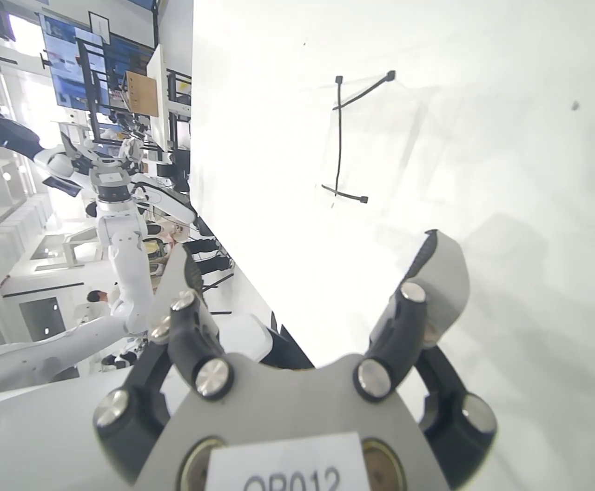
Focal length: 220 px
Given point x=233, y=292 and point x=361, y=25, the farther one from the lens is point x=233, y=292.
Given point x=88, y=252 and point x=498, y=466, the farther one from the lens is point x=88, y=252.
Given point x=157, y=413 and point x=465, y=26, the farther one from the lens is point x=465, y=26.
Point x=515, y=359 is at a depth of 12 centimeters.
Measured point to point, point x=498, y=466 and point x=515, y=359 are 7 centimeters apart.
